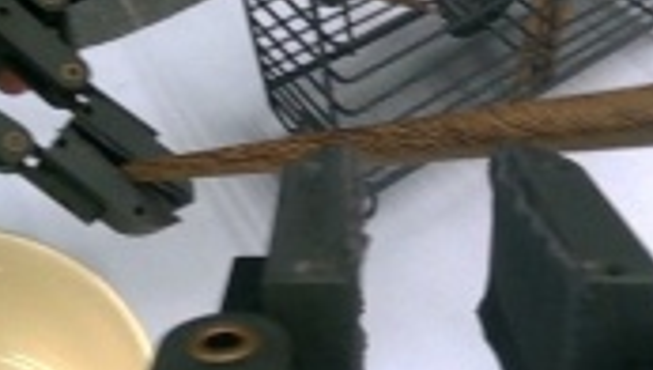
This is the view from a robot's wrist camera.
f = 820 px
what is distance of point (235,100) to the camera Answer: The depth is 417 millimetres.
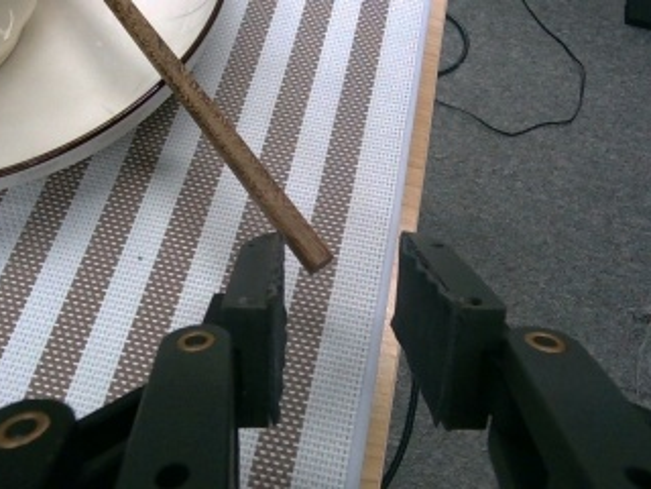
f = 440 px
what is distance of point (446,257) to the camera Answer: The depth is 91 millimetres.
